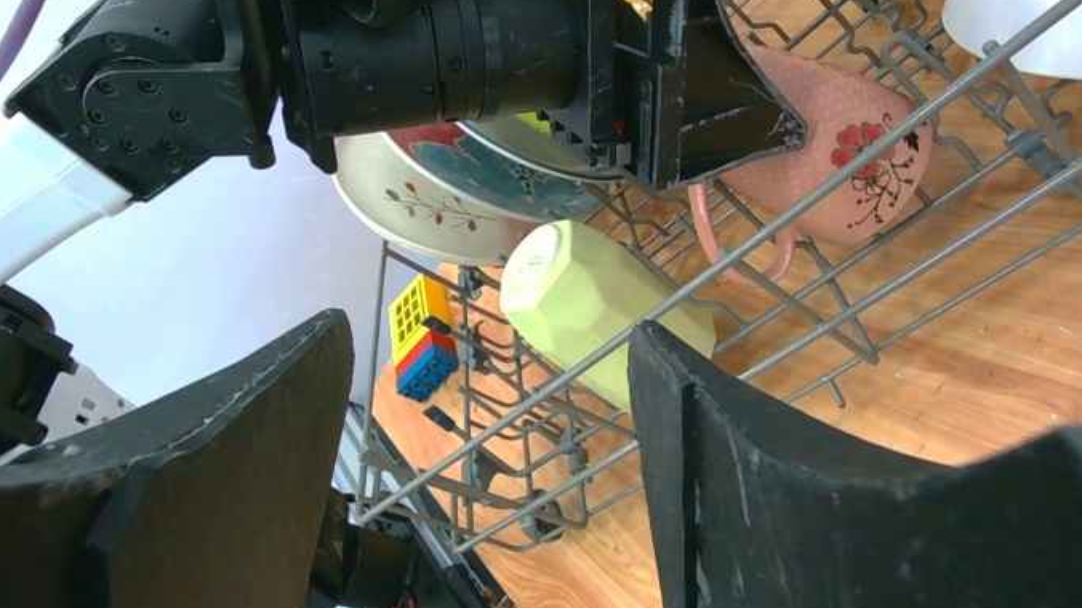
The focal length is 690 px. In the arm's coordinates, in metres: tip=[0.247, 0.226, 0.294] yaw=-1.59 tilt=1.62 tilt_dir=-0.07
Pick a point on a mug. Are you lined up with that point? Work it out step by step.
Mug: pixel (849, 108)
Spot straight below the gripper: (996, 598)
Error right in the image ~ 0.059 m (measured parallel to the ground, though from here the point appears left of the landing spot)
Error up in the image ~ 0.175 m
Image right, in the arm's axes = (cos(yaw), sin(yaw)) = (cos(-1.59), sin(-1.59)) = (-0.019, -1.000)
Image up, in the arm's axes = (-sin(yaw), cos(yaw)) = (1.000, -0.019)
Move = error right * image right + error up * image up = 0.059 * (-0.019, -1.000) + 0.175 * (1.000, -0.019) = (0.174, -0.062) m
Target = tip + move = (0.247, 0.226) + (0.174, -0.062) = (0.421, 0.164) m
Length of the move = sqrt(0.174**2 + (-0.062)**2) = 0.185 m
Lined up (within 0.02 m)? 0.185 >= 0.02, so no
